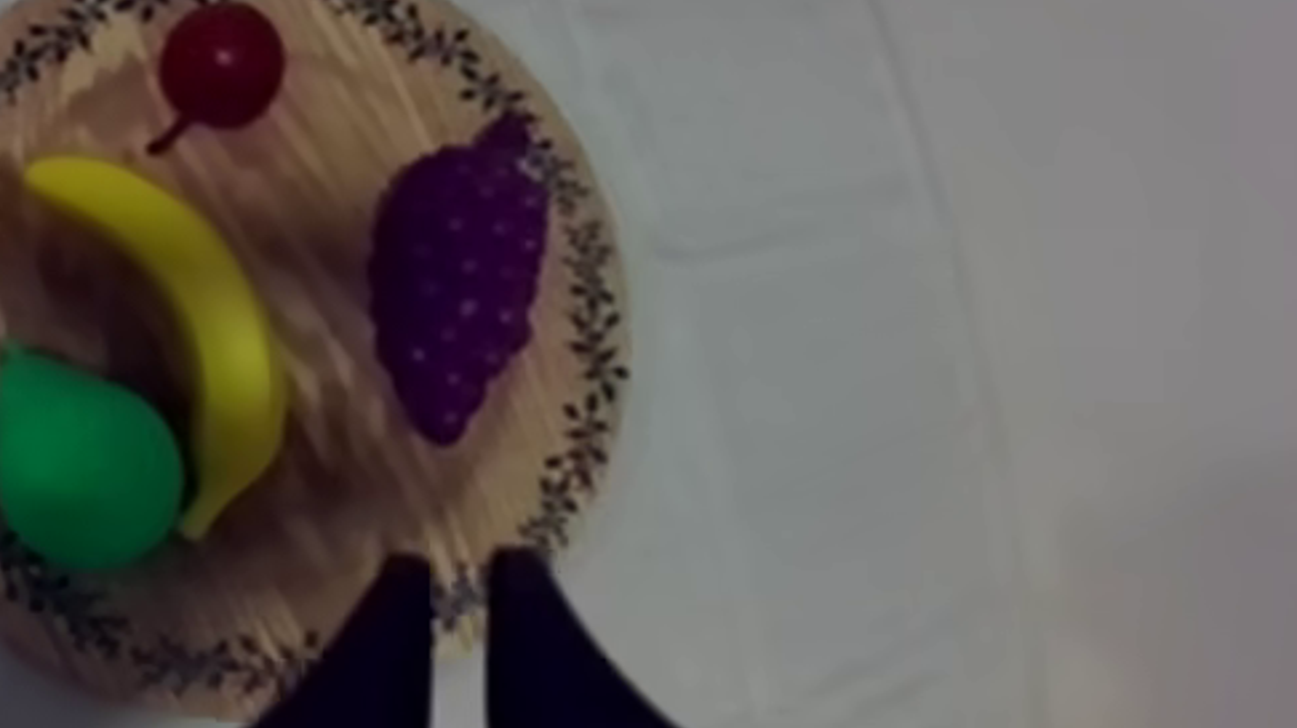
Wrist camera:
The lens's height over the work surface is 38 cm.
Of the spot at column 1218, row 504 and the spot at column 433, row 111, the spot at column 1218, row 504 is higher.
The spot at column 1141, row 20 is 14 cm above the work surface.
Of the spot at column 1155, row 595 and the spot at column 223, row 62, the spot at column 1155, row 595 is higher.
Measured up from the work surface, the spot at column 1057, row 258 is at 6 cm.
